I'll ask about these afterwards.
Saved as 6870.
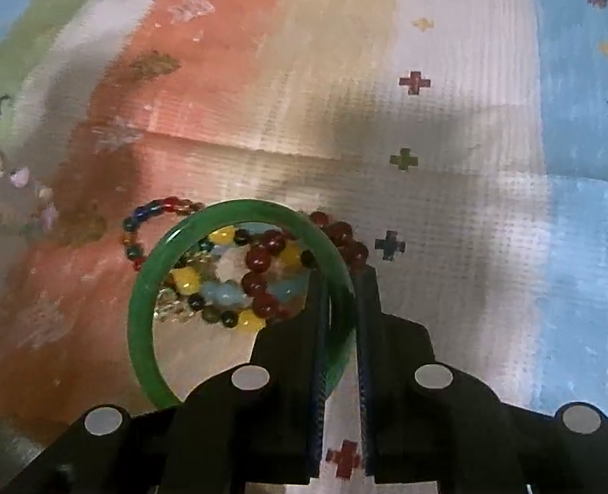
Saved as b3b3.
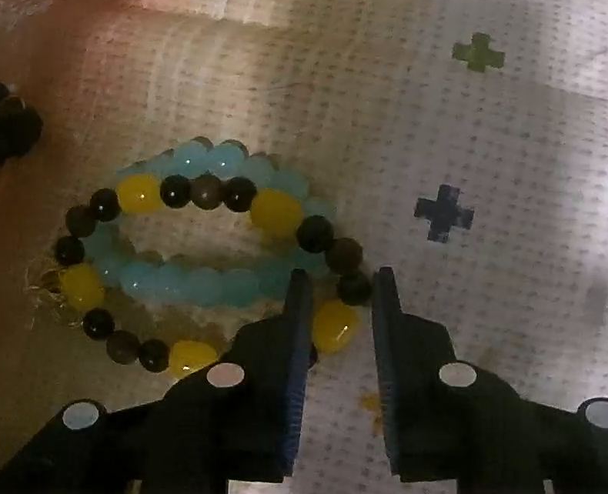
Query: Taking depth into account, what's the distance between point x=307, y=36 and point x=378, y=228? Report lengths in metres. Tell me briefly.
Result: Straight-line distance, point x=307, y=36 to point x=378, y=228: 0.066 meters.
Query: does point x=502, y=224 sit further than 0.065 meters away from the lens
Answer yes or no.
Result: Yes.
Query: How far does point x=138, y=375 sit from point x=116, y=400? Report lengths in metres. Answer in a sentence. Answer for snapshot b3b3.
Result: Measured point to point, point x=116, y=400 and point x=138, y=375 are 0.012 meters apart.
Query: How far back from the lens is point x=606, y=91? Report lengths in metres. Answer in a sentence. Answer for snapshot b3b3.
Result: Point x=606, y=91 has a depth from the camera of 0.120 meters.
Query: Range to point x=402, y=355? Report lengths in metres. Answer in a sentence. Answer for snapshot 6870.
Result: Point x=402, y=355 has a depth from the camera of 0.090 meters.
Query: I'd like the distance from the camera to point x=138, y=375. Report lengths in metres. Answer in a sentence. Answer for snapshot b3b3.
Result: In camera coordinates, point x=138, y=375 has a depth of 0.133 meters.
